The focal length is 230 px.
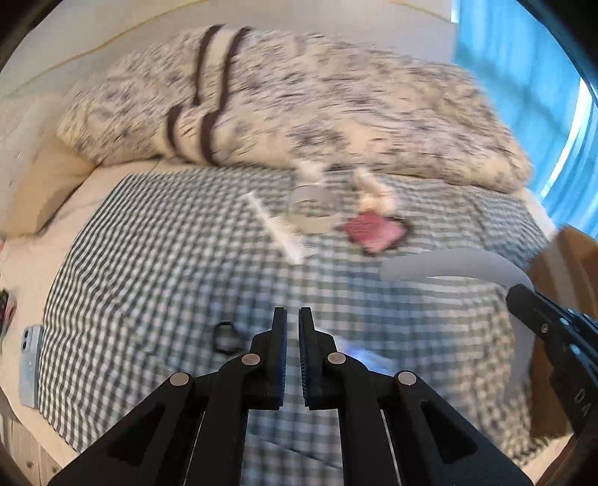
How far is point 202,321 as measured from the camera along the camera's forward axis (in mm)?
246

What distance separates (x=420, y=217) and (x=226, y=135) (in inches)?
14.99

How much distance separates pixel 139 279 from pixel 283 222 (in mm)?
230

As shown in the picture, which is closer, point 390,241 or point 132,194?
point 390,241

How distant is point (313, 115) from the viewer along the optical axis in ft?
1.351

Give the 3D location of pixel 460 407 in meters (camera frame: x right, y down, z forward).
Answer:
(0.192, 0.171, 0.163)

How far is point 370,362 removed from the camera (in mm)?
206

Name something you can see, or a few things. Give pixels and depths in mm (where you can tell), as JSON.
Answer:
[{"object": "pink flat case", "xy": [374, 234], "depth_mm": 307}, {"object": "strip", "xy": [449, 265]}, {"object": "floral quilt", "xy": [299, 105], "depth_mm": 446}, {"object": "white comb", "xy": [279, 232], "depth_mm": 326}, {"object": "black hair tie", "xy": [225, 337]}, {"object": "phone", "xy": [30, 359]}]

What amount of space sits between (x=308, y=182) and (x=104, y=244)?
38.1 cm

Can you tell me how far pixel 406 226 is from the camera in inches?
12.99

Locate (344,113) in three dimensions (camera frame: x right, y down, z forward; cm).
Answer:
(11.3, -30.0, 40.7)

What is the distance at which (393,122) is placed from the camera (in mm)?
380

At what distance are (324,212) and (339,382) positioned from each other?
30.5cm

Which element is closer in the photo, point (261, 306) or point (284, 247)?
point (261, 306)

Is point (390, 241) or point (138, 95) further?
point (138, 95)

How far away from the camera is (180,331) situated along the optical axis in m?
0.238

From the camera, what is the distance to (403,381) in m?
0.063

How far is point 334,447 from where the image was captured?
161 millimetres
